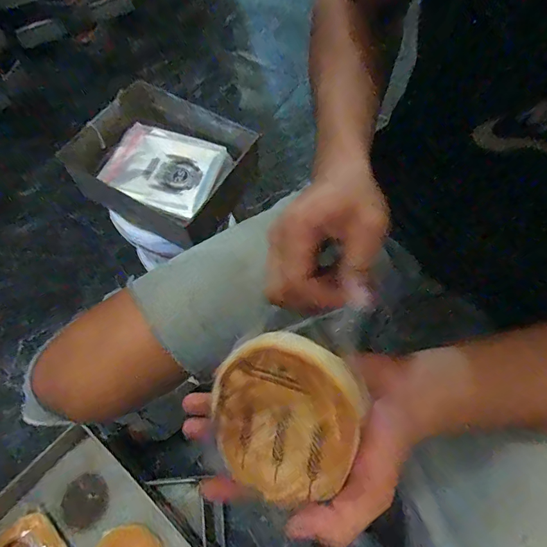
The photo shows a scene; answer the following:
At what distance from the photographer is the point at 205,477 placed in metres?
0.71

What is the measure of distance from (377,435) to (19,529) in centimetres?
62.4

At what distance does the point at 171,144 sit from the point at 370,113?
17.26 inches

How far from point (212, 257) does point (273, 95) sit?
1.082 ft

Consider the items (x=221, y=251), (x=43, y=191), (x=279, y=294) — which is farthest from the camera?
(x=43, y=191)

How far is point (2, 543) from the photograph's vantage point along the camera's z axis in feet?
1.84

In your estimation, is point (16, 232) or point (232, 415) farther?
point (16, 232)

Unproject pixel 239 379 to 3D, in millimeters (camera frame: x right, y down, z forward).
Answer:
(-22, 70, 253)

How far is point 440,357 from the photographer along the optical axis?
0.979ft

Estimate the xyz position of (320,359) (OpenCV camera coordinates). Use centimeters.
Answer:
(3.0, 5.5, 24.6)

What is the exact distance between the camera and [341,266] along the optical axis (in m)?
0.27

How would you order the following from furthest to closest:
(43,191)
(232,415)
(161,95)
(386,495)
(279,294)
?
(43,191) > (161,95) > (279,294) > (232,415) > (386,495)

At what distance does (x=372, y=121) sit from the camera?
1.123ft

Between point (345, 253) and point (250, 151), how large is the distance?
0.41 m

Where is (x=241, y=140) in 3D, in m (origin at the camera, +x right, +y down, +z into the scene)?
(-0.054, -0.225, 0.657)

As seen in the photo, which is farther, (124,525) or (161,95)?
(161,95)

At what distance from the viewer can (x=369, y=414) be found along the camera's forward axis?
0.25 metres

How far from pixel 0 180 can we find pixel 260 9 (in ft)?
1.73

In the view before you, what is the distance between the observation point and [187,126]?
682 mm

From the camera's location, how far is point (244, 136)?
650 millimetres

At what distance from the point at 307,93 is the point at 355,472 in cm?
54.4

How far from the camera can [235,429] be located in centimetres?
25.4

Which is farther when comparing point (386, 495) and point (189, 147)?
point (189, 147)
